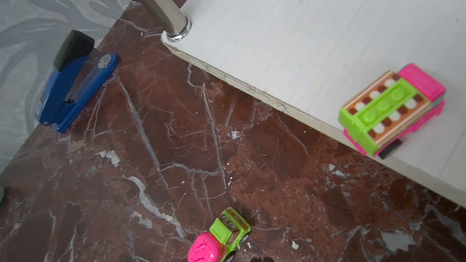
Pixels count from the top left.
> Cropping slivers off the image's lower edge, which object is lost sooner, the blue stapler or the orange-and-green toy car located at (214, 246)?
The orange-and-green toy car
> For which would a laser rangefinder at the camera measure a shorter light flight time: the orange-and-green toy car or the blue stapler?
The orange-and-green toy car
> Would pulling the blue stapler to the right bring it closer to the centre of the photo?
Yes
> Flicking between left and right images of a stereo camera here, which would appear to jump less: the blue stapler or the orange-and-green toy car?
The blue stapler
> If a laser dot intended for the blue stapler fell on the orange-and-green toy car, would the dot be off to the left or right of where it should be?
Right
